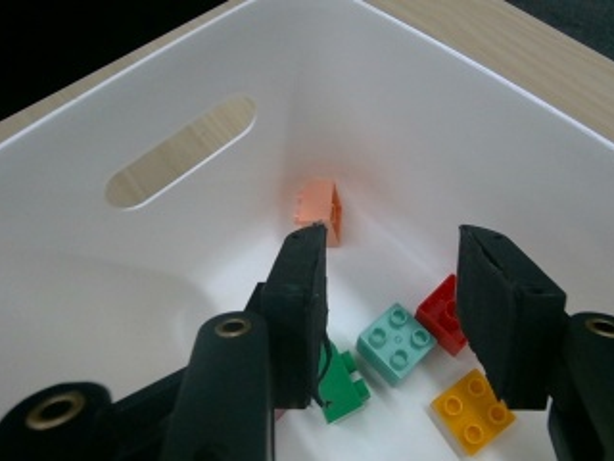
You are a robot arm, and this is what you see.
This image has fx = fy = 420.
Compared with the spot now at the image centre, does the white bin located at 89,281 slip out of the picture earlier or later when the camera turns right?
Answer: earlier
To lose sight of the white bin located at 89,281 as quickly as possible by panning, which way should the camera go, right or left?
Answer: right
